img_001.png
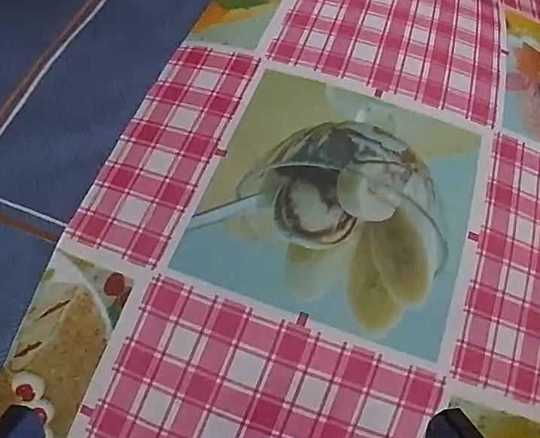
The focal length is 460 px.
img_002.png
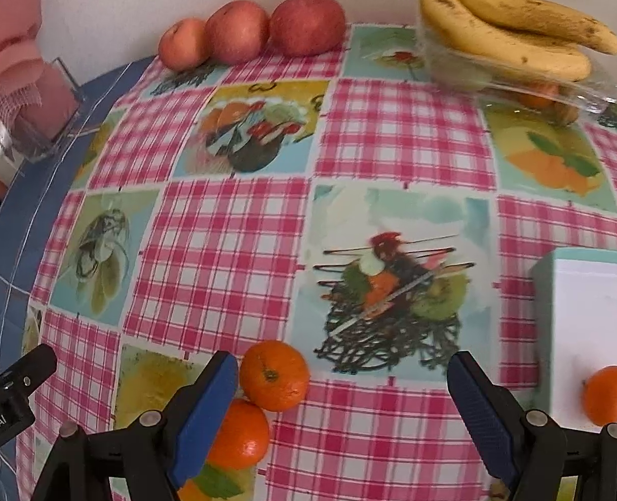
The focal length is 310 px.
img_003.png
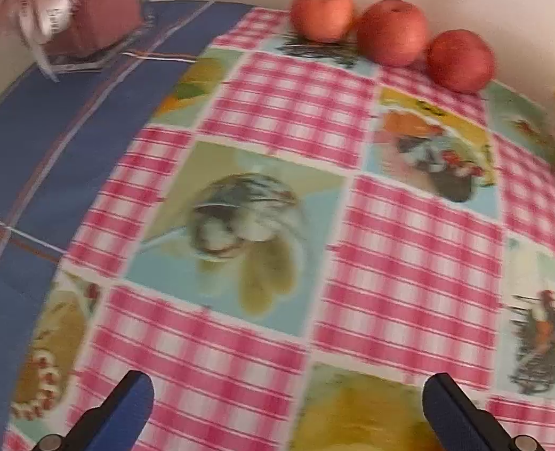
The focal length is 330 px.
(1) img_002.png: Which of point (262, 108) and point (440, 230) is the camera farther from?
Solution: point (262, 108)
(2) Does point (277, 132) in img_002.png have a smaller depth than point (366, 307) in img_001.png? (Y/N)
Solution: N
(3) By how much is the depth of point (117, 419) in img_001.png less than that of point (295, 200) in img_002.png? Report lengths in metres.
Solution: 0.05m
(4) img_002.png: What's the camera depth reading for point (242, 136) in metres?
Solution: 0.24m
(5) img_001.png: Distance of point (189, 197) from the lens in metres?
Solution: 0.20m
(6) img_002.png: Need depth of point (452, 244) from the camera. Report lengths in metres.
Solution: 0.17m
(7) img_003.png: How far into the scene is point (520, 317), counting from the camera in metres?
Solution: 0.18m
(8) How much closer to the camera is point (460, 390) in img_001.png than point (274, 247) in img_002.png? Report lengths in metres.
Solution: 0.04m
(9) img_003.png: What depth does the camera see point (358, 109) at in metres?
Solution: 0.26m
